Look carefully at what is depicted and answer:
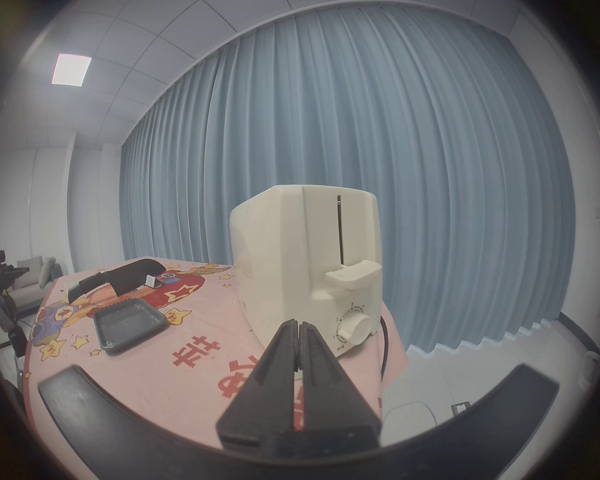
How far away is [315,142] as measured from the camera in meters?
0.84

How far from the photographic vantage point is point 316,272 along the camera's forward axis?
0.12 metres

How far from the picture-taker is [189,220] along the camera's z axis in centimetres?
123.3

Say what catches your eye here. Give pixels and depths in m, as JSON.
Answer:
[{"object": "toaster", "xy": [295, 251], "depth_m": 0.105}]

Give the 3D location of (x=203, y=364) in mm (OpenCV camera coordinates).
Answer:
(-95, 123, 121)

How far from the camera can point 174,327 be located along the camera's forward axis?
173 millimetres

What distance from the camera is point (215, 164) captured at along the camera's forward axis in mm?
1081

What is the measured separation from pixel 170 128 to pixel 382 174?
6.880 ft

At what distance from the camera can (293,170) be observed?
89.1 cm

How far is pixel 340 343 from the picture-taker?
0.13 meters

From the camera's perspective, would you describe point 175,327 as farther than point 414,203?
No

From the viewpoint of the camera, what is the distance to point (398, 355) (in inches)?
10.28

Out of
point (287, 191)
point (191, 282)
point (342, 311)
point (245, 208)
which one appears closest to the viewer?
point (287, 191)

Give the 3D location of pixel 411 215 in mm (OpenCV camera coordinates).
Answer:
(559, -125, 716)

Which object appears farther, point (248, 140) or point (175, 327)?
point (248, 140)

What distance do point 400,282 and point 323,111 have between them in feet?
3.63

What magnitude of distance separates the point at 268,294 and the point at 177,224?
5.680ft

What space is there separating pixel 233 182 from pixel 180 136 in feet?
3.10
